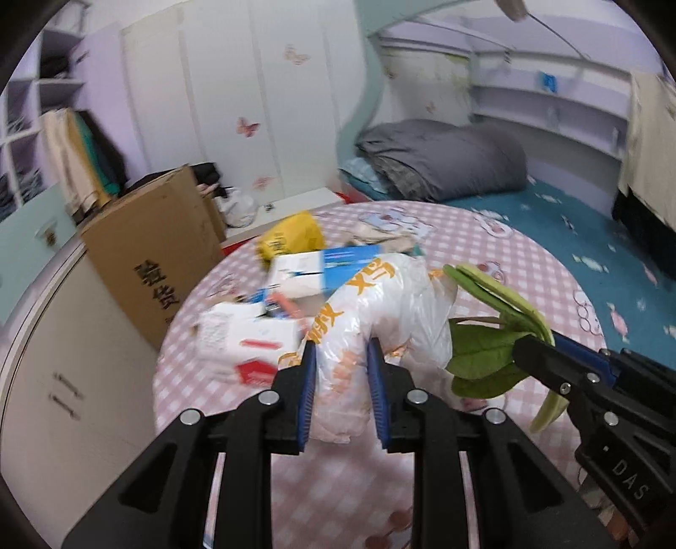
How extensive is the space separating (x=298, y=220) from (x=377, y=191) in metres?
1.008

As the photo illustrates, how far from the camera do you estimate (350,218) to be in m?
0.456

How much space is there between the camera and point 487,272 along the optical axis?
0.293 m

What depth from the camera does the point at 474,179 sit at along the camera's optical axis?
1021 millimetres

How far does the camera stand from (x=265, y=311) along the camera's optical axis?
0.223 meters

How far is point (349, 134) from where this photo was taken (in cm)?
137.0

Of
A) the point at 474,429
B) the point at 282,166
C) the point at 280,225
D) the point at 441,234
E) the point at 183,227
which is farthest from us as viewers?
the point at 282,166

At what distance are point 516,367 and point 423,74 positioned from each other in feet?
6.145

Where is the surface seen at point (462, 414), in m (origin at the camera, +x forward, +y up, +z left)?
(0.068, -0.042, -0.039)

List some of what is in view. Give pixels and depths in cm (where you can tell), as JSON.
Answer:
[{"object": "yellow bag", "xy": [291, 236], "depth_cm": 33.2}, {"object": "white cabinet", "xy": [64, 381]}, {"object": "grey duvet", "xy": [444, 159], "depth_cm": 98.5}, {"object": "brown cardboard box", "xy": [148, 254], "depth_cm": 71.1}, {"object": "teal cover", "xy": [591, 236]}, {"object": "pink checked cloth", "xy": [529, 262], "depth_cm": 29.4}]

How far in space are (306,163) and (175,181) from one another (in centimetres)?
90.2

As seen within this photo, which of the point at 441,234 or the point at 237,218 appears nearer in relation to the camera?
the point at 441,234

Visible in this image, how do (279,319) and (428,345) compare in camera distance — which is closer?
(428,345)

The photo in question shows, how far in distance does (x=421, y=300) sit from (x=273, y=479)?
17.0 centimetres

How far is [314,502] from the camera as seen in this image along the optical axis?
0.135m

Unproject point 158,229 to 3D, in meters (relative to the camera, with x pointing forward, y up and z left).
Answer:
(0.685, 0.171, 0.594)

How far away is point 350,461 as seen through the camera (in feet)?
0.522

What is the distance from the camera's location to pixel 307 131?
1306 millimetres
